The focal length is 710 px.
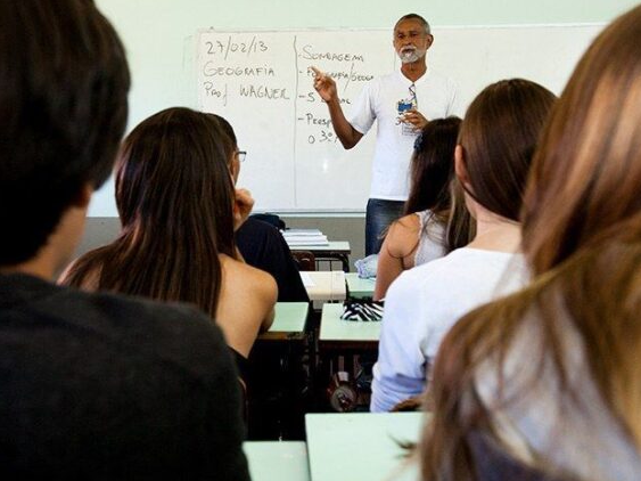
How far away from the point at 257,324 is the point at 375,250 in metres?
2.11

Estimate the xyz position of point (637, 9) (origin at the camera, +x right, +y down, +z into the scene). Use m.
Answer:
(0.28, -0.21, 0.65)

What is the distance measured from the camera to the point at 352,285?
2.87 meters

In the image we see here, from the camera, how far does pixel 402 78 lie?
4029mm

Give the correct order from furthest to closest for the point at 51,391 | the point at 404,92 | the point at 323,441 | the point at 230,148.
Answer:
the point at 404,92, the point at 230,148, the point at 323,441, the point at 51,391

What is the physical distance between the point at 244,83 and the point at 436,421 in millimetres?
4414

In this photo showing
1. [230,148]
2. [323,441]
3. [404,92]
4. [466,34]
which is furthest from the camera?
[466,34]

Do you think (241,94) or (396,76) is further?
(241,94)

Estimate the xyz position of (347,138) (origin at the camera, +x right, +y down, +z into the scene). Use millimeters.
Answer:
(146, -547, 3827)

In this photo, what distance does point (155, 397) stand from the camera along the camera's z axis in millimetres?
574

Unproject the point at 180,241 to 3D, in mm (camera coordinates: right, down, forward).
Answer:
(-321, 1, 1620)

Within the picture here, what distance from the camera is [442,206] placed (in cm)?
234

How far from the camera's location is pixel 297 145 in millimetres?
4869

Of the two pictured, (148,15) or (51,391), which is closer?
(51,391)

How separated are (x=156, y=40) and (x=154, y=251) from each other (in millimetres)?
3632

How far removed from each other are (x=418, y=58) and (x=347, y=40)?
0.88 m

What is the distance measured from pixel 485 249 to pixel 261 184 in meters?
3.53

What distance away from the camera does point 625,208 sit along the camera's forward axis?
59cm

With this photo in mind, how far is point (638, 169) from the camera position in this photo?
0.59m

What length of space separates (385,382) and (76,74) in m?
1.21

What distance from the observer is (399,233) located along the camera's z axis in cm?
234

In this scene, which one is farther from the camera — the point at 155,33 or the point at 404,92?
the point at 155,33

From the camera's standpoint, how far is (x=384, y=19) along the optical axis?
4.80 m
